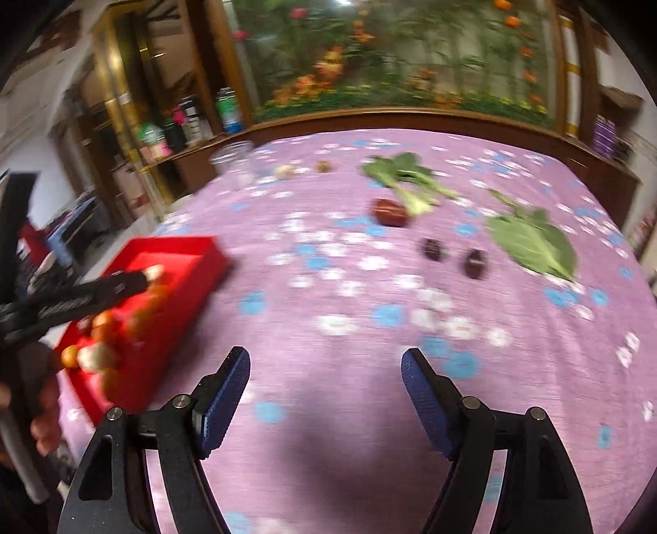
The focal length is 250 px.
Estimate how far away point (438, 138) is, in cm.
49.4
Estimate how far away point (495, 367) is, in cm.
14.7
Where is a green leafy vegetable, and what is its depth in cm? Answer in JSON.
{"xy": [405, 180], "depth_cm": 35.1}
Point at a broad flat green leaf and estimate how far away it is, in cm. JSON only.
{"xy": [534, 242], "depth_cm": 20.3}
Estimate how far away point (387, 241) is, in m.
0.263
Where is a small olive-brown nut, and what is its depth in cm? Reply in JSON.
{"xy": [323, 165], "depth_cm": 42.5}
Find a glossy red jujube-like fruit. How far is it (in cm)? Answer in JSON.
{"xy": [390, 211], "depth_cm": 26.8}
